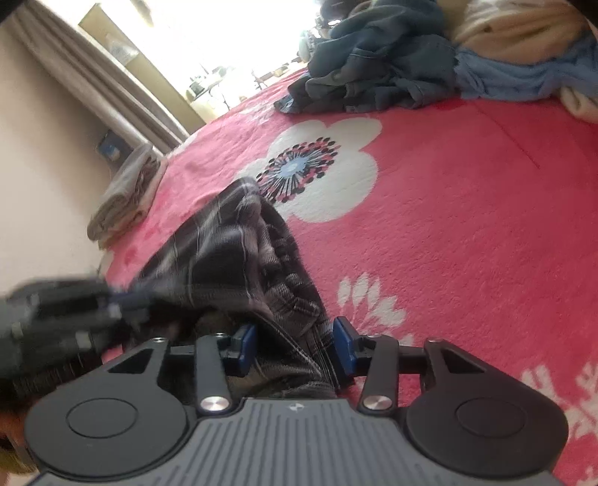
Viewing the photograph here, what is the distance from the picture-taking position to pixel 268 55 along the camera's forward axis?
1897mm

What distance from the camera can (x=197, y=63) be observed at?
5.764ft

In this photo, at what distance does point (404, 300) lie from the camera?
17.4 cm

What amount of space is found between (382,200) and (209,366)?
208mm

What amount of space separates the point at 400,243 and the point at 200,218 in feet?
0.638

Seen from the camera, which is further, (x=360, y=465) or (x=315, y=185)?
(x=315, y=185)

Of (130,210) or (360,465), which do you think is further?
(130,210)

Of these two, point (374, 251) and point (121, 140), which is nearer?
point (374, 251)

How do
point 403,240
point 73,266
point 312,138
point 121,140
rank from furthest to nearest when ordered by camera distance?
point 121,140, point 73,266, point 312,138, point 403,240

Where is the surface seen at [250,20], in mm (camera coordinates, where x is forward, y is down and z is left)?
(1628, -1910, 375)

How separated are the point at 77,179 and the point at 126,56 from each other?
0.930 m

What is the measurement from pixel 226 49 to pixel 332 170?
7.410 feet

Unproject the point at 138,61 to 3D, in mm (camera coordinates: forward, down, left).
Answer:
(1335, -1341, 1090)

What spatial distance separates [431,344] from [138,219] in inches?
25.38

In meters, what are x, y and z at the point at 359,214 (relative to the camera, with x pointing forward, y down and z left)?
(0.239, -0.036, -0.055)

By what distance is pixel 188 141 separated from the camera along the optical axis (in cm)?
71.7

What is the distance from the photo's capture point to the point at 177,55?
1.678 m

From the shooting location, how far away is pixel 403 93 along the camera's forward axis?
301 millimetres

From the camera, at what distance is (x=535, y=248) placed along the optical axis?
0.139m

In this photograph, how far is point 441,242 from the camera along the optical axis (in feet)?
0.599

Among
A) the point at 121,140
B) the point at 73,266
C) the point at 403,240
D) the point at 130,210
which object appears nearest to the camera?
the point at 403,240

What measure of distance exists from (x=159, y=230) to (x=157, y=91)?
166.4cm

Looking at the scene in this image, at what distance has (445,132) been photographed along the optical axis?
9.61 inches
